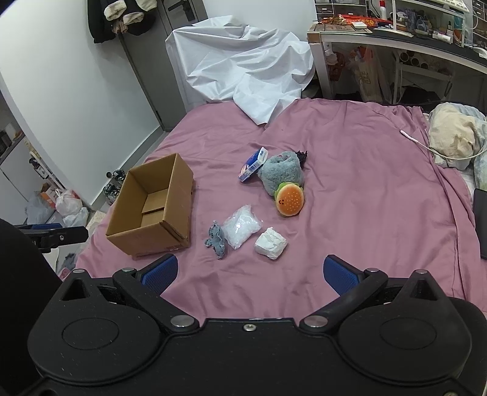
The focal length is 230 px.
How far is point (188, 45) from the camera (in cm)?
78.1
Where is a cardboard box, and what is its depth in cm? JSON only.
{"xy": [152, 207], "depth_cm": 54.1}
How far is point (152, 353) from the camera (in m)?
0.042
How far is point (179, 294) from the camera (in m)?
0.364
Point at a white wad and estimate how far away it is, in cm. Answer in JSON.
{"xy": [270, 243], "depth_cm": 35.8}
